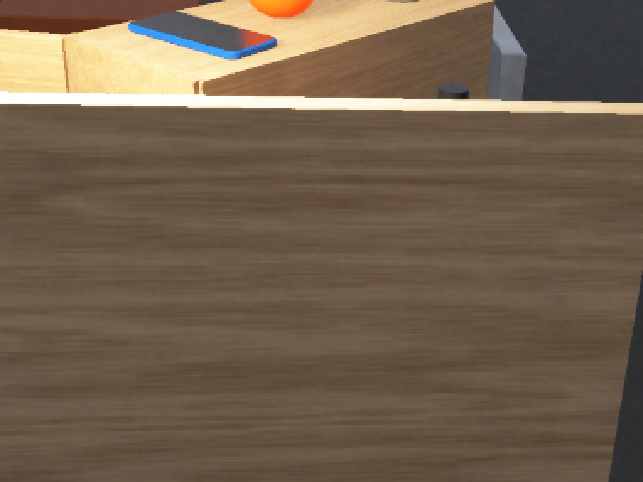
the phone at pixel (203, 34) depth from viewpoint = 116 cm
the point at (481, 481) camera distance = 83 cm
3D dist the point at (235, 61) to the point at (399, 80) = 22 cm
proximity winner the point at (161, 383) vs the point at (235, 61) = the point at (161, 383)
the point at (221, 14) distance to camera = 126 cm
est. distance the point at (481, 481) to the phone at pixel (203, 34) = 55 cm
